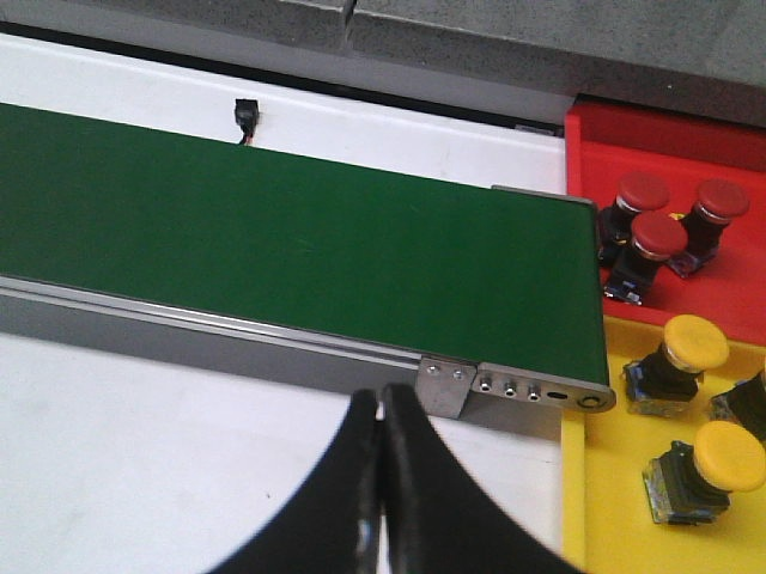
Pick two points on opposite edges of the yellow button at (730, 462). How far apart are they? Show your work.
Actual span ≈ 3.6 cm
Edges: (730, 422), (730, 490)
Span in pixels = 490 - 422 = 68 px
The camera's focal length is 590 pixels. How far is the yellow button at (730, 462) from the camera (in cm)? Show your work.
Depth = focal length * actual span / span in pixels = 590 * 3.6 / 68 = 31.2 cm
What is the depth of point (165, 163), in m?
0.42
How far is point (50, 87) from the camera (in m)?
0.58
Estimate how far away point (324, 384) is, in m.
0.39
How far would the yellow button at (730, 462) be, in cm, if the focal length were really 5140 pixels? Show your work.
Depth = focal length * actual span / span in pixels = 5140 * 3.6 / 68 = 272.1 cm
